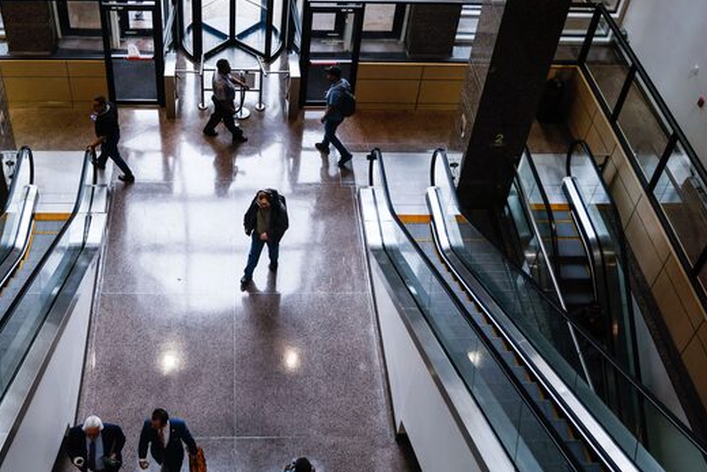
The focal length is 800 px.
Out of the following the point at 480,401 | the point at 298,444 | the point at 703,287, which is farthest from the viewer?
the point at 703,287

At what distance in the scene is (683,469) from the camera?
4.97 metres

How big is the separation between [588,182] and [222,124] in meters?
4.88

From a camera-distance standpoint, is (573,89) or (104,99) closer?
(104,99)

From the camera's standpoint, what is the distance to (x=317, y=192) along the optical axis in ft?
32.6

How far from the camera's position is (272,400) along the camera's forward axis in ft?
24.2

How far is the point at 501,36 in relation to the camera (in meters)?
7.76

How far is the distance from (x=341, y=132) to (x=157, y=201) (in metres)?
3.06

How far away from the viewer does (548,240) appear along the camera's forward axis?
8.86 m

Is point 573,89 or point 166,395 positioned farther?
point 573,89

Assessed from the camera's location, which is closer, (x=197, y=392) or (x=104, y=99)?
(x=197, y=392)

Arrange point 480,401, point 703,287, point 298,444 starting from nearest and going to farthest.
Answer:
point 480,401, point 298,444, point 703,287

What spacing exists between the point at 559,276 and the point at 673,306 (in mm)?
1312

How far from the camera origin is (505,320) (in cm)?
679

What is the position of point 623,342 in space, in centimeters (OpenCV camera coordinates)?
(291, 114, 906)

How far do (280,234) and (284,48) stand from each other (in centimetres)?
526

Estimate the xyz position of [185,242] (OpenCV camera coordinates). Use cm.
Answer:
(-191, 8, 894)

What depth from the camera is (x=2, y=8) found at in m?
10.9

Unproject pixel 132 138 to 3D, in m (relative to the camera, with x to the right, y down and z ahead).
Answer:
(-3.00, -1.33, 10.52)

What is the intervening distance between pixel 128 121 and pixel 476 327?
22.5ft

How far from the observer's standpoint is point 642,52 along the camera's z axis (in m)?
11.5

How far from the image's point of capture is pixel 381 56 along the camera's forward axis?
1185 cm

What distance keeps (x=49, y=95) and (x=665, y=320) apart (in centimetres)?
853
